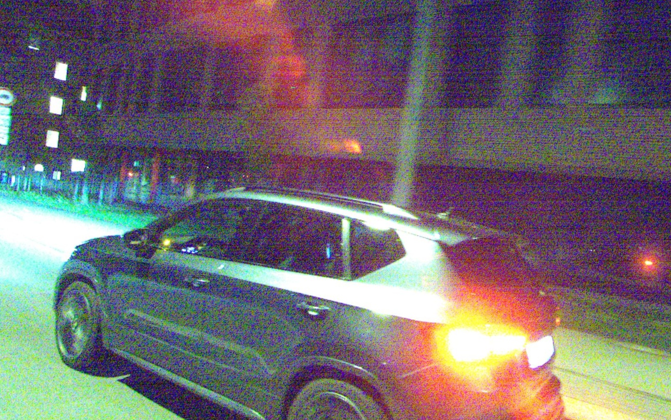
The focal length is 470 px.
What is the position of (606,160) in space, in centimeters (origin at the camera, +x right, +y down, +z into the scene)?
(636, -112, 1055)

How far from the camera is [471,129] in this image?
12.7 metres

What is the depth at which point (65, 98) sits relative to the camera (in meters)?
42.5

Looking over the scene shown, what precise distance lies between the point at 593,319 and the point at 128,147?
96.1ft

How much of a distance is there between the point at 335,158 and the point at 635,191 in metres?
10.2

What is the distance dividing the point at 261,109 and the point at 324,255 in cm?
1141

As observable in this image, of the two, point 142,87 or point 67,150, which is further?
point 67,150

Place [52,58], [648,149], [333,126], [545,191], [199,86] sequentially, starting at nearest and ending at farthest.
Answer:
[648,149], [545,191], [333,126], [199,86], [52,58]

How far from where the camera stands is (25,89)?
1612 inches

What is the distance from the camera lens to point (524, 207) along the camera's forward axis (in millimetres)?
13896

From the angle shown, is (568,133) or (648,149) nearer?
(648,149)

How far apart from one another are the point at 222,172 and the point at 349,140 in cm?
957

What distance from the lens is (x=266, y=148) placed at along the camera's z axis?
47.3ft

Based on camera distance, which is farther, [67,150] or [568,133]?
[67,150]

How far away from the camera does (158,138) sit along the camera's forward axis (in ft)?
77.4

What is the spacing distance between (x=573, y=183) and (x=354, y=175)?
900 cm

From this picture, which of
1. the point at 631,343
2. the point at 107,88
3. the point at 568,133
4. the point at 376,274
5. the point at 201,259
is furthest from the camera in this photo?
the point at 107,88

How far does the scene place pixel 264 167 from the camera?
14952 millimetres

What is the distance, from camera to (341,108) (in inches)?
620

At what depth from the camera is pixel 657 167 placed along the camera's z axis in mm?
9891

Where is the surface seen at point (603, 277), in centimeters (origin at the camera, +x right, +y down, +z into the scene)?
(728, 177, 1221)

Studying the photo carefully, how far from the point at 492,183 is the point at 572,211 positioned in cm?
254

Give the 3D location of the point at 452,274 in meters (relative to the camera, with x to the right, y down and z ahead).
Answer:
(0.54, 0.28, 2.12)
